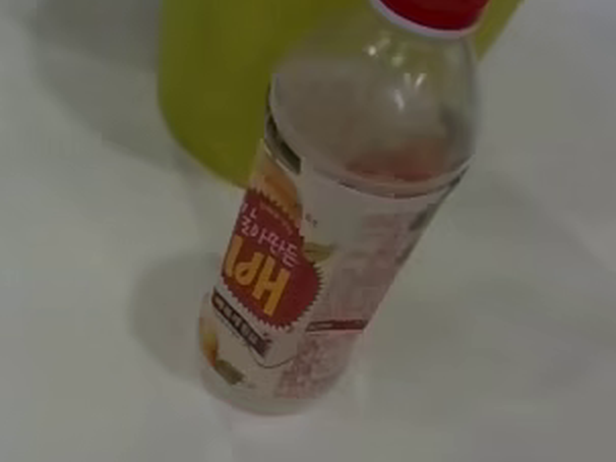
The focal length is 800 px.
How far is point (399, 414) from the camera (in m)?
0.363
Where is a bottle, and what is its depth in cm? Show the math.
Pixel: (360, 139)
Edges: (266, 125), (457, 183)
Apparent span = √((457 − 266)² + (183 − 125)²) = 200 px
True span ≈ 6.1 cm
Distance = focal length × true span ÷ apparent span = 800 × 6.1 ÷ 200 = 24.4 cm
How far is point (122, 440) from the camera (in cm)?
32.9
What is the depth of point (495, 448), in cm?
36.1
